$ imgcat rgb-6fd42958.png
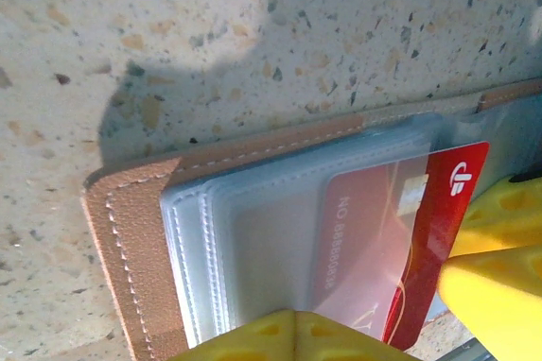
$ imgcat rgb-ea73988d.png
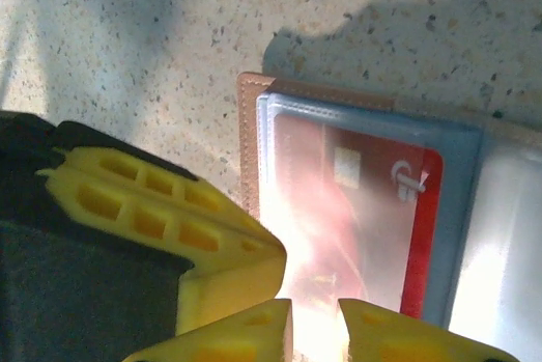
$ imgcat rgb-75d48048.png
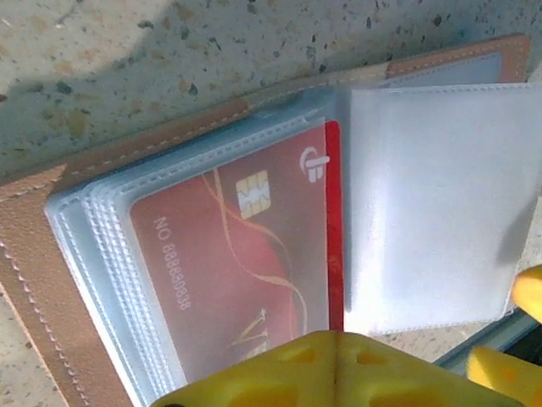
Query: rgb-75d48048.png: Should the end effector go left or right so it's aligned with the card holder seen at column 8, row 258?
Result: Left.
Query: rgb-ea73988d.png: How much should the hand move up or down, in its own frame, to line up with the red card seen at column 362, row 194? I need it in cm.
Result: 1.7 cm up.
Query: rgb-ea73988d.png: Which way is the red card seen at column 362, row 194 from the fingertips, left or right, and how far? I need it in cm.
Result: 1.3 cm to the right.
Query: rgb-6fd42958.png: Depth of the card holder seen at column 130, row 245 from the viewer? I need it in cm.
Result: 6.9 cm.
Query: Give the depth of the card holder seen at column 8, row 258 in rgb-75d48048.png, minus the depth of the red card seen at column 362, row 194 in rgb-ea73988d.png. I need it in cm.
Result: -2.3 cm.
